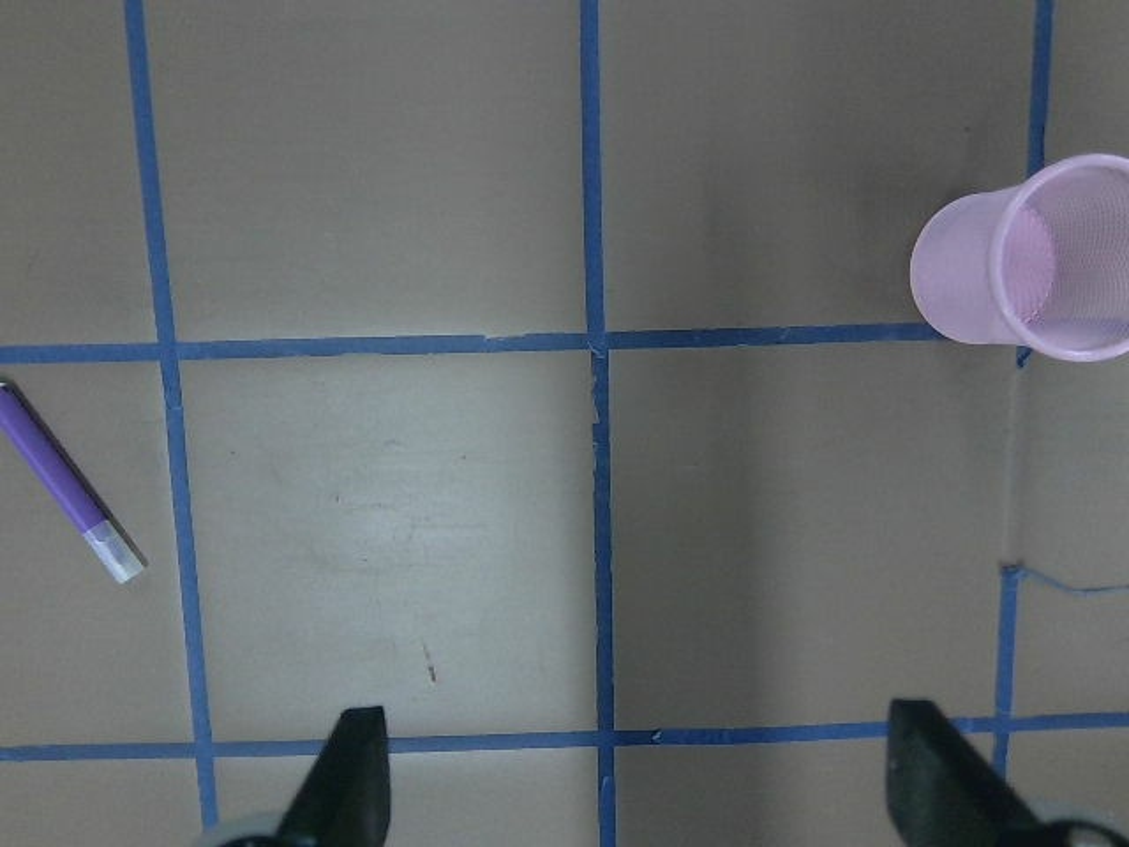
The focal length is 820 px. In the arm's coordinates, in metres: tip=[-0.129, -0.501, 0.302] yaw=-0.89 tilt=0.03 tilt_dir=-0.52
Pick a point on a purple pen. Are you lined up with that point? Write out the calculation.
Purple pen: pixel (37, 449)
Going straight down, the gripper lands at: (582, 471)
Error right in the picture ≈ -0.304 m
Error up in the picture ≈ 0.021 m
Picture right, in the arm's axes = (cos(yaw), sin(yaw)) = (cos(-0.89), sin(-0.89)) = (0.629, -0.777)
Picture up, in the arm's axes = (-sin(yaw), cos(yaw)) = (0.777, 0.629)
Move = error right * picture right + error up * picture up = -0.304 * (0.629, -0.777) + 0.021 * (0.777, 0.629) = (-0.175, 0.249) m
New position = tip + move = (-0.129, -0.501) + (-0.175, 0.249) = (-0.304, -0.252) m
Length of the move = sqrt((-0.175)^2 + 0.249^2) = 0.304 m
Lined up (within 0.02 m)? 0.304 >= 0.02, so no
